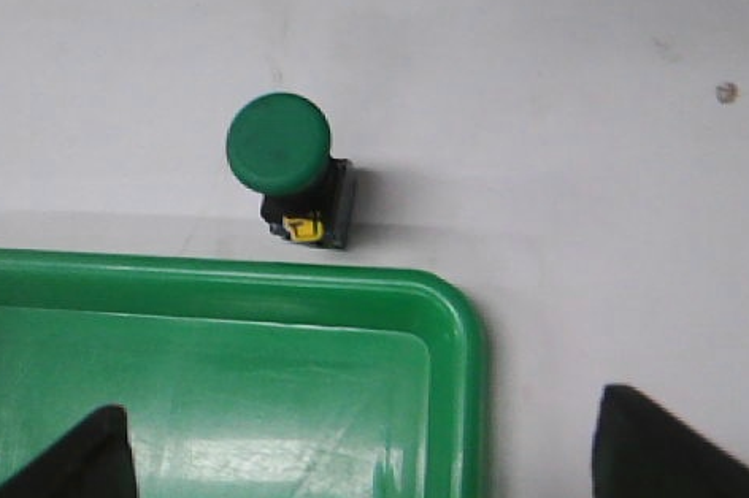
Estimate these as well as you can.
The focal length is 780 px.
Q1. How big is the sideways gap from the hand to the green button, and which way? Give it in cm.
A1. left by 3.1 centimeters

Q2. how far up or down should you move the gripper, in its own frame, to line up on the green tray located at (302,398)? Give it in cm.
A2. down by 10.4 centimeters

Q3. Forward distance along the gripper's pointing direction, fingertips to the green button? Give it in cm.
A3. about 17.5 centimeters

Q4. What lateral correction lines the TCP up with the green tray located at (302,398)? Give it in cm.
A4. left by 2.6 centimeters

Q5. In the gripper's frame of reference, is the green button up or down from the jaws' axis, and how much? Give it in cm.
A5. up by 0.8 centimeters

